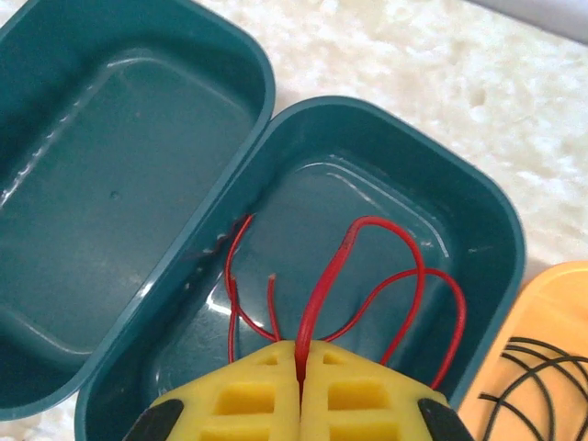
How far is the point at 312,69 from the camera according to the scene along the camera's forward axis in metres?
0.28

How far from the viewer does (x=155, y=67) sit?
10.78 inches

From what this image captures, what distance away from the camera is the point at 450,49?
293 millimetres

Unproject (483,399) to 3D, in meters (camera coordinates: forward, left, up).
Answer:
(0.237, -0.126, -0.116)

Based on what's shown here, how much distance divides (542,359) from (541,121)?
0.18 metres

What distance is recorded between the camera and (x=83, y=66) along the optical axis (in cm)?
25.7

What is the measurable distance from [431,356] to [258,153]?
15.8cm

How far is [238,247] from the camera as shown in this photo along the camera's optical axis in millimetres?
251

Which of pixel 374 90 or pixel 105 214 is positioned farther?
pixel 374 90

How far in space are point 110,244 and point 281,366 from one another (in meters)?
0.21

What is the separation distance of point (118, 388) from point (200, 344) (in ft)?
0.18

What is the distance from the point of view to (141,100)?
0.27m

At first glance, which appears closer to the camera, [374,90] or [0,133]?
[0,133]

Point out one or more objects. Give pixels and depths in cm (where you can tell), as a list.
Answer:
- orange bin (551, 303): 24.6 cm
- red cable (323, 280)

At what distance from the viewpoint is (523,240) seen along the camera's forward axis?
7.76 inches

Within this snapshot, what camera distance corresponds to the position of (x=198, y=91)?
0.890 ft

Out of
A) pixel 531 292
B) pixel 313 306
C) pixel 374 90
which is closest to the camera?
pixel 313 306

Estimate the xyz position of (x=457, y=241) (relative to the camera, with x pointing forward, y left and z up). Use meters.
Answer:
(0.246, -0.111, -0.011)
